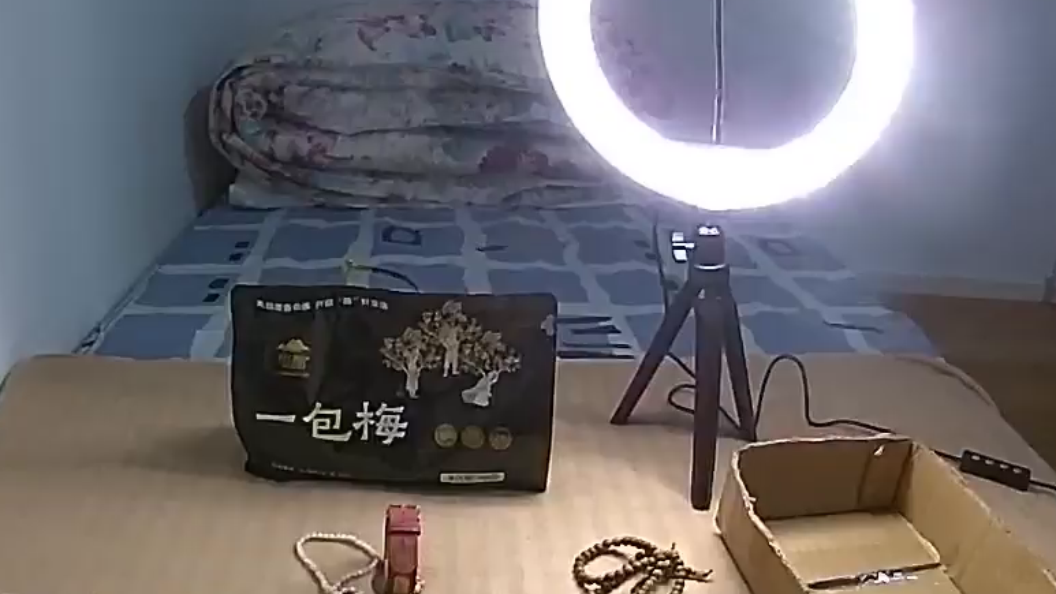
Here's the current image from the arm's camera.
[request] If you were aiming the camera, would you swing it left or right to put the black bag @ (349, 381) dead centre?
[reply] Left.
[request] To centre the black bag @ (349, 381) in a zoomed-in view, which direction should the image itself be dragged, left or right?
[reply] Right.
